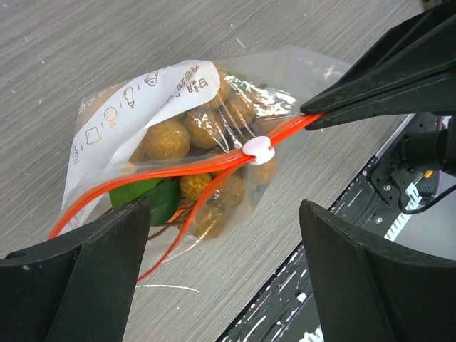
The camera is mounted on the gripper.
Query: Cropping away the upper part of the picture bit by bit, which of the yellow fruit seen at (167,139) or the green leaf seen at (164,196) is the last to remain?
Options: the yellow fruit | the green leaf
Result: the green leaf
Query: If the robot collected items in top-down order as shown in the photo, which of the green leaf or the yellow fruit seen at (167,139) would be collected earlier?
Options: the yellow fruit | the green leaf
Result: the yellow fruit
